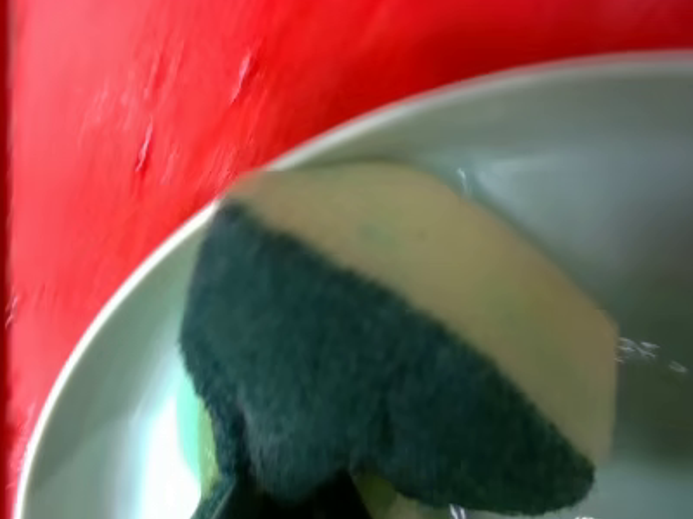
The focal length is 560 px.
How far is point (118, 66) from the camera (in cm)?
9.0
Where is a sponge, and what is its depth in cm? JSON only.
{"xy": [395, 346], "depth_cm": 8.1}
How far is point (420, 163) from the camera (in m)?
0.086
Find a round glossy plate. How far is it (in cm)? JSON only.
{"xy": [662, 160], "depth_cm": 8.3}
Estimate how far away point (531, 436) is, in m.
0.088
